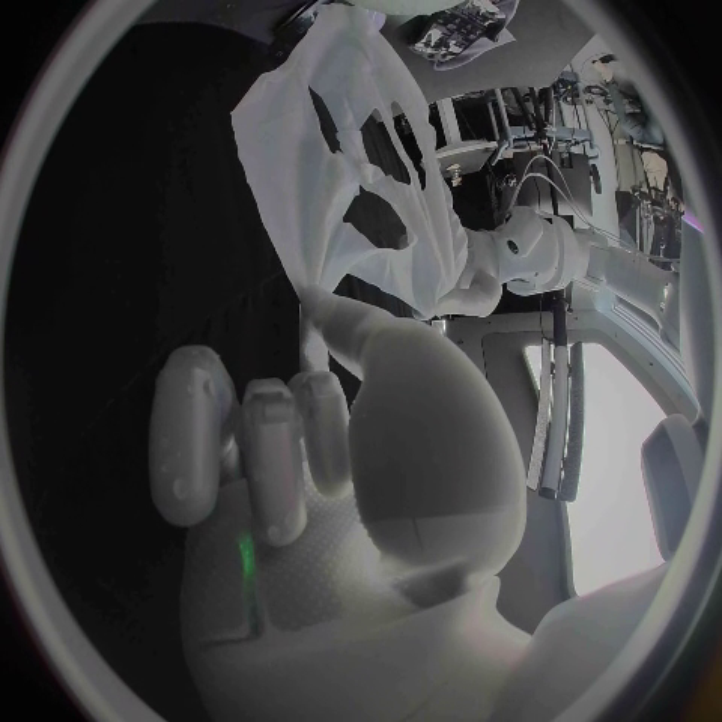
In this picture, how far from the camera is pixel (x=533, y=336)?
(1) 1.7 m
(2) 0.7 m
(3) 1.1 m
1
Which one's nearer, pixel (x=235, y=274) or pixel (x=212, y=256)?
(1) pixel (x=212, y=256)
(2) pixel (x=235, y=274)
1
Camera-to-pixel (x=450, y=328) range?
(1) 1.7 m
(2) 2.5 m
2
What's farther from the viewpoint: pixel (x=495, y=385) or pixel (x=465, y=336)?
(1) pixel (x=465, y=336)
(2) pixel (x=495, y=385)
1
How far off is pixel (x=235, y=274) from pixel (x=533, y=336)?
(1) 0.8 m
(2) 2.6 m
(3) 1.4 m
(4) 0.4 m
2
Tell me the distance between the camera and pixel (x=223, y=348).
(1) 0.4 m
(2) 0.3 m
(3) 0.7 m
1
Roughly how far is pixel (x=450, y=328) from pixel (x=212, y=256) in the actual scene?
(1) 2.6 m
(2) 4.7 m
1
